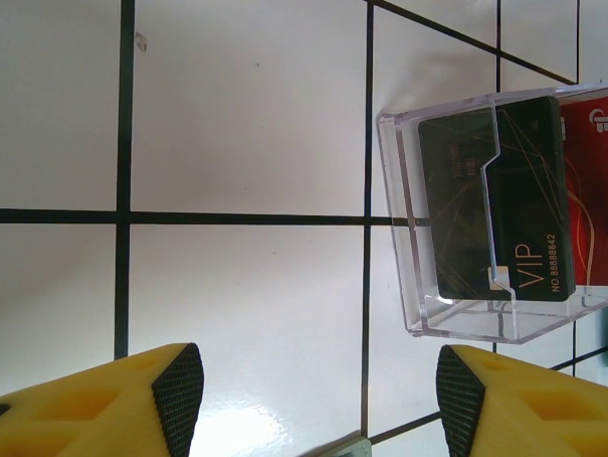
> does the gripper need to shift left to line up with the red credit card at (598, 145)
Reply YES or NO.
NO.
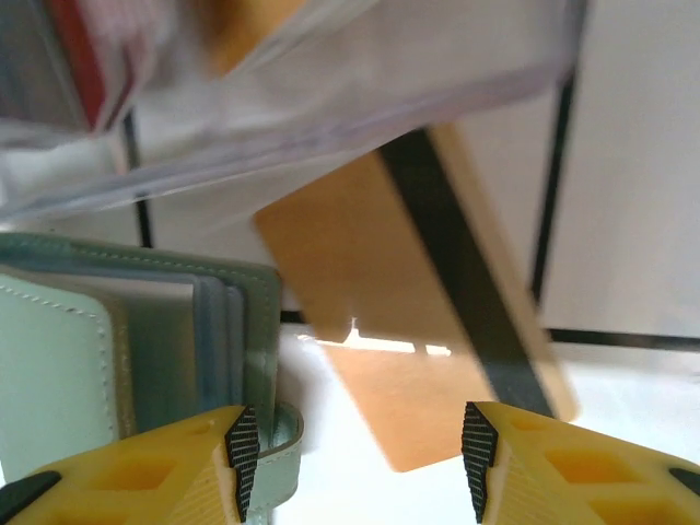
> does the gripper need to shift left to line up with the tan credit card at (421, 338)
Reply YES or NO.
NO.
